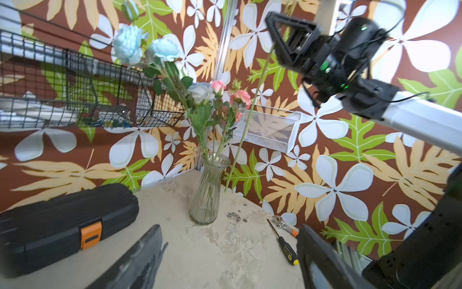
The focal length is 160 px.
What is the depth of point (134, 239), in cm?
43.2
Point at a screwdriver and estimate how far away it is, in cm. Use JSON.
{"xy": [287, 251], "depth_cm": 50.8}
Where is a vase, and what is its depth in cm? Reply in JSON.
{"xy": [204, 203], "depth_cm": 52.3}
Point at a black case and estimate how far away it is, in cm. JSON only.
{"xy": [41, 227], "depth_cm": 32.7}
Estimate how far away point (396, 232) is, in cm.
56.1
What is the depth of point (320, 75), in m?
0.294
